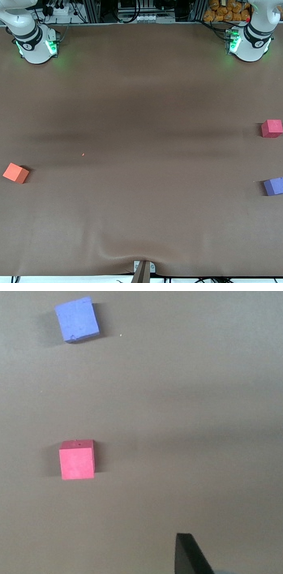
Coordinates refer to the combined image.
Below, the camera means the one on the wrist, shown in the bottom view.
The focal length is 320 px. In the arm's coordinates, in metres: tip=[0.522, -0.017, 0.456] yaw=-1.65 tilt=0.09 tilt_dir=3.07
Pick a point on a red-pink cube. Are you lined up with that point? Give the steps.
Red-pink cube: at (77, 459)
Where the gripper would land: (97, 421)
Offset right in the image ≈ -0.037 m
Offset up in the image ≈ -0.060 m
Image right, in the arm's axes = (cos(yaw), sin(yaw)) = (cos(-1.65), sin(-1.65)) = (-0.079, -0.997)
Image up, in the arm's axes = (-sin(yaw), cos(yaw)) = (0.997, -0.079)
Move = offset right × image right + offset up × image up = -0.037 × (-0.079, -0.997) + (-0.060) × (0.997, -0.079) = (-0.057, 0.042) m
Goal = tip + move = (0.522, -0.017) + (-0.057, 0.042) = (0.465, 0.025) m
Length of the move = √((-0.057)² + 0.042²) = 0.071 m
Lined up (within 0.02 m)? 0.071 ≥ 0.02, so no
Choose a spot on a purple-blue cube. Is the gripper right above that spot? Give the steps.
Purple-blue cube: at (77, 319)
Where the gripper would land: (97, 421)
Offset right in the image ≈ -0.030 m
Offset up in the image ≈ 0.183 m
Image right, in the arm's axes = (cos(yaw), sin(yaw)) = (cos(-1.65), sin(-1.65)) = (-0.079, -0.997)
Image up, in the arm's axes = (-sin(yaw), cos(yaw)) = (0.997, -0.079)
Move = offset right × image right + offset up × image up = -0.030 × (-0.079, -0.997) + 0.183 × (0.997, -0.079) = (0.185, 0.015) m
Goal = tip + move = (0.522, -0.017) + (0.185, 0.015) = (0.707, -0.002) m
Length of the move = √(0.185² + 0.015²) = 0.186 m
Lined up (within 0.02 m)? 0.186 ≥ 0.02, so no
